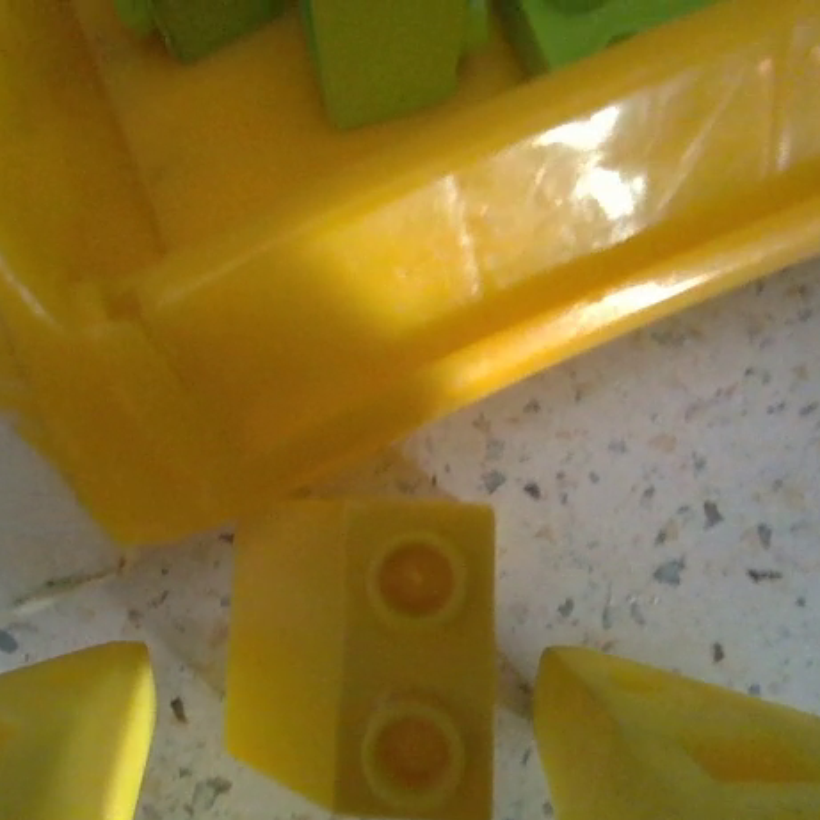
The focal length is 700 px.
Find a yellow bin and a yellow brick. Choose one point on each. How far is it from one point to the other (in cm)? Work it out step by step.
Yellow bin: at (214, 294), depth ≈ 5.9 cm
Yellow brick: at (363, 648), depth ≈ 6.9 cm
Difference in the image plane ≈ 3.6 cm
Depth difference = 6.9 - 5.9 = 1.0 cm
Distance = √(difference in the image plane² + depth difference²) = √(3.6² + 1.0²) = 3.7 cm
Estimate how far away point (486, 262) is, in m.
0.064
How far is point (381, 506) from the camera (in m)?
0.071
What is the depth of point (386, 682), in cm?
6.8
